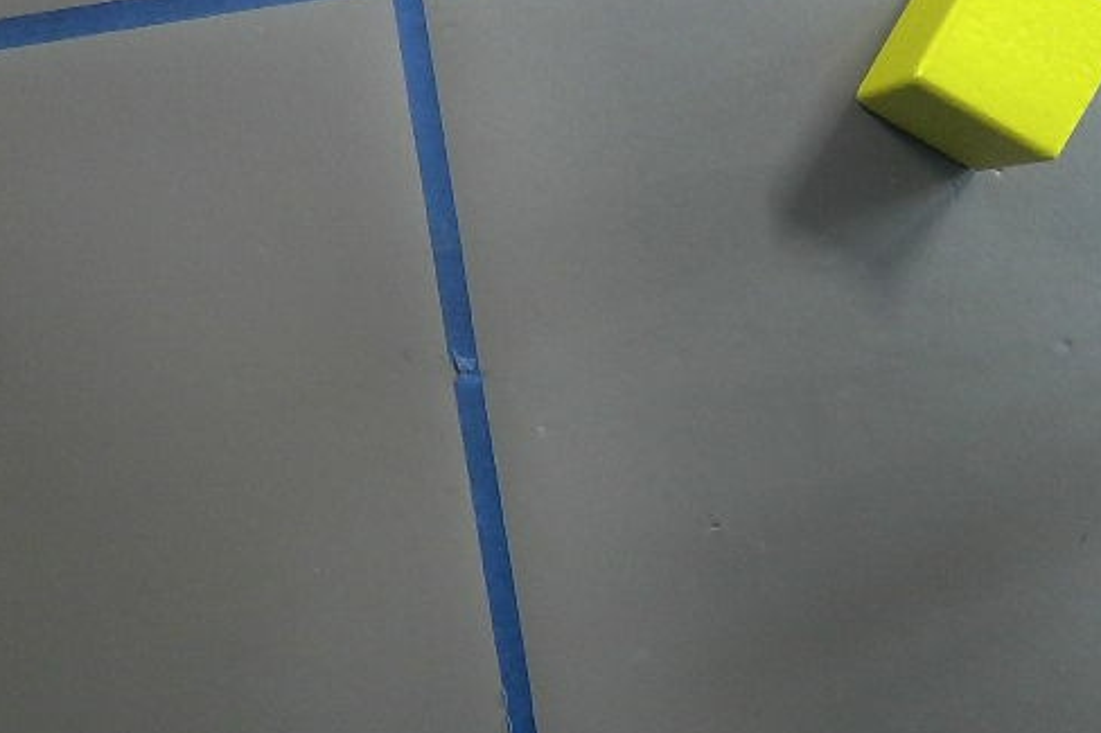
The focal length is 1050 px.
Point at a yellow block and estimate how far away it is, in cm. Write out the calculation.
Position in the image: (996, 57)
Opposite edges: (907, 4), (1084, 109)
Size in the image = sqrt((1084 - 907)^2 + (109 - 4)^2) = 206 px
True size ≈ 6.4 cm
Distance = focal length * true size / size in the image = 1050 * 6.4 / 206 = 32.6 cm
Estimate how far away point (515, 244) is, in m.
0.36
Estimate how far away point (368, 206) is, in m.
0.35
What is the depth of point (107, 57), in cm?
34.8
